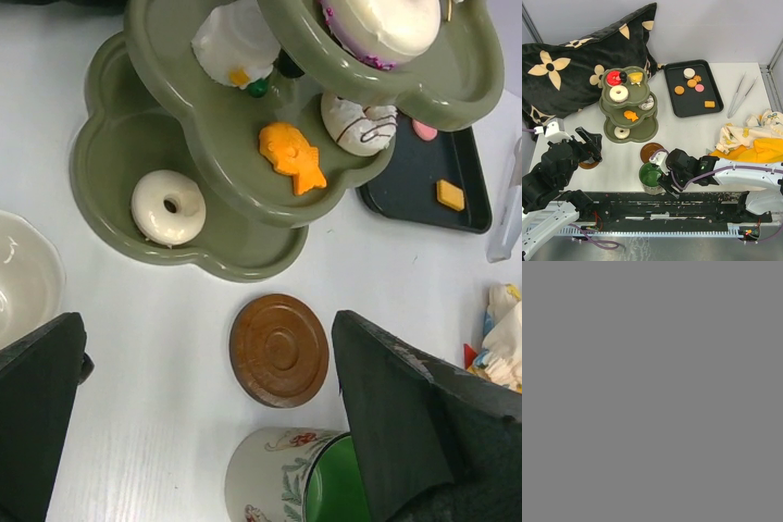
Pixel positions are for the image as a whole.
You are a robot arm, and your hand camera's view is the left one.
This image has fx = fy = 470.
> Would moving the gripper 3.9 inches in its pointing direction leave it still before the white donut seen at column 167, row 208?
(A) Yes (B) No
A
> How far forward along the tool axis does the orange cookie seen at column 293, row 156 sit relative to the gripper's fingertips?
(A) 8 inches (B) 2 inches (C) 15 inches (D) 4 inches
A
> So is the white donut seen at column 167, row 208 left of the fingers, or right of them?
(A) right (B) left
B
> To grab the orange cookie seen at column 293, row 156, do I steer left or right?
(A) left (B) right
B
